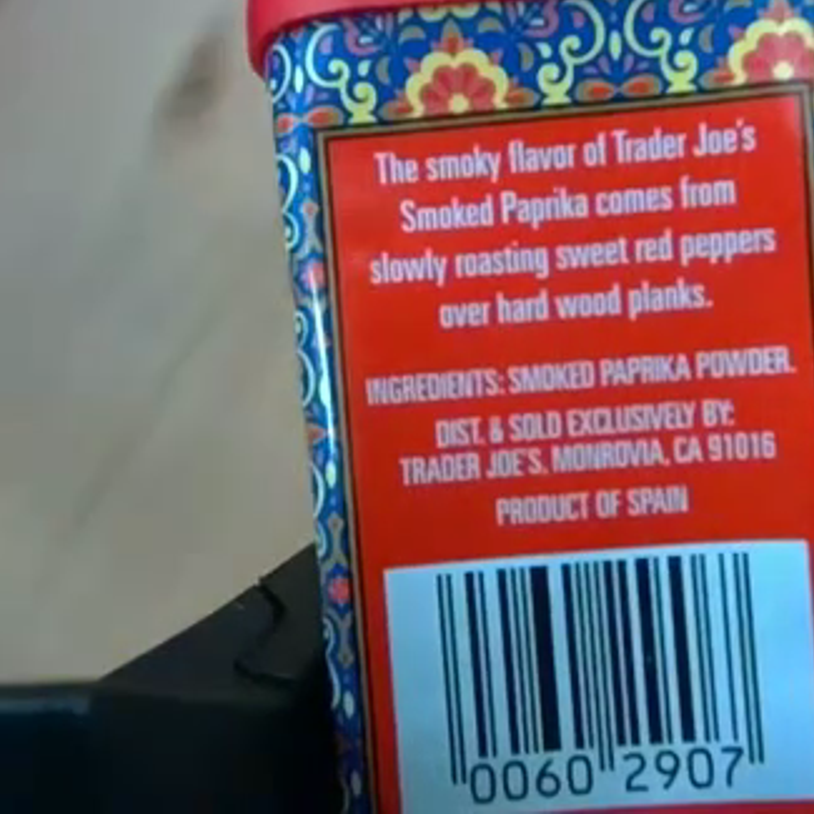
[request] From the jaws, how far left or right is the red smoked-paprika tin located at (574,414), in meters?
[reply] Left by 0.006 m
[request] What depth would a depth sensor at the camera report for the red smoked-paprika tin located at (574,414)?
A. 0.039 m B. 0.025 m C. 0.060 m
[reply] C
